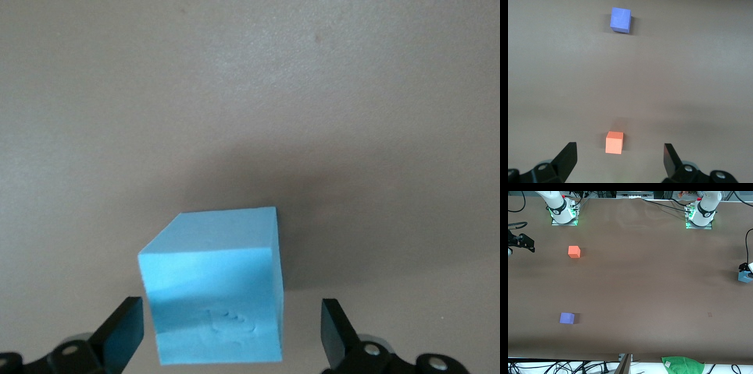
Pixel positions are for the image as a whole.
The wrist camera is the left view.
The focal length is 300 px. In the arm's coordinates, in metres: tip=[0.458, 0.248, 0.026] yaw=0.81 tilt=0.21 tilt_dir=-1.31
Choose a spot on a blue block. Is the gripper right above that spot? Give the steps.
Blue block: pixel (215, 288)
Where the gripper would land: (233, 304)
Error right in the image ≈ -0.002 m
Error up in the image ≈ 0.027 m
Image right, in the arm's axes = (cos(yaw), sin(yaw)) = (cos(0.81), sin(0.81)) = (0.689, 0.724)
Image up, in the arm's axes = (-sin(yaw), cos(yaw)) = (-0.724, 0.689)
Move = error right × image right + error up × image up = -0.002 × (0.689, 0.724) + 0.027 × (-0.724, 0.689) = (-0.021, 0.017) m
Goal = tip + move = (0.458, 0.248) + (-0.021, 0.017) = (0.437, 0.265) m
Distance to move = √((-0.021)² + 0.017²) = 0.027 m
Lined up (within 0.02 m)? 0.027 ≥ 0.02, so no
